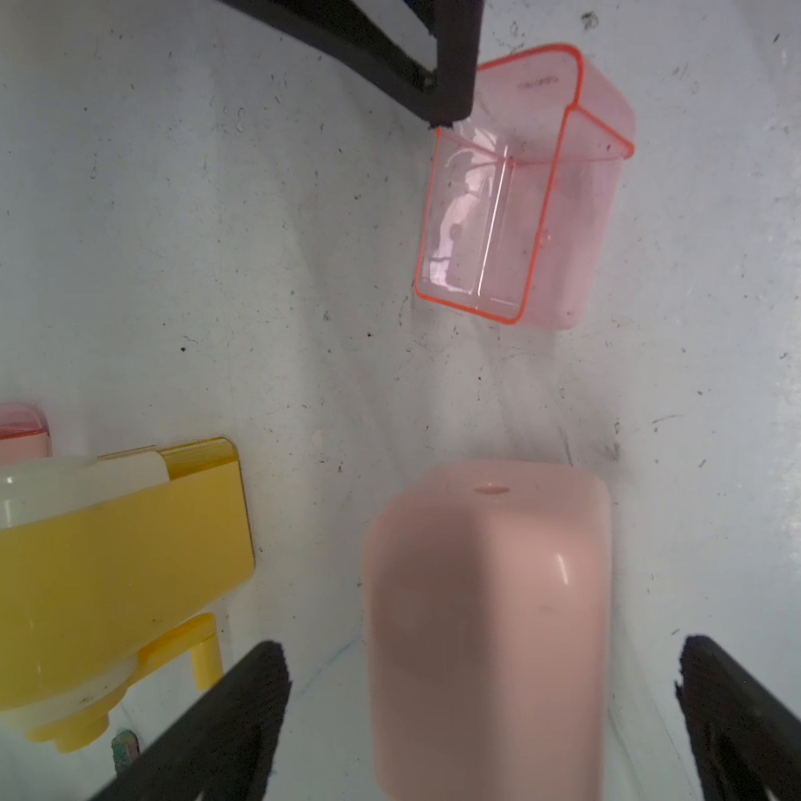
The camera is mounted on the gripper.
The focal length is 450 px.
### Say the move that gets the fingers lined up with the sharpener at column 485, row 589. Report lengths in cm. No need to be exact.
1 centimeter right, then 2 centimeters up.

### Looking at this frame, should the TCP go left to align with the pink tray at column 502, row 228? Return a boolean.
False

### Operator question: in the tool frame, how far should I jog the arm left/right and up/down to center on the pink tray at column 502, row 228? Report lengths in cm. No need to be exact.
It's 2 centimeters right and 7 centimeters up in the gripper's frame.

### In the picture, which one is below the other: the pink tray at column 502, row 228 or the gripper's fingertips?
In the picture, the gripper's fingertips are below the pink tray at column 502, row 228.

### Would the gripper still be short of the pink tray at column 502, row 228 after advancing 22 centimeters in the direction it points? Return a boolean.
False

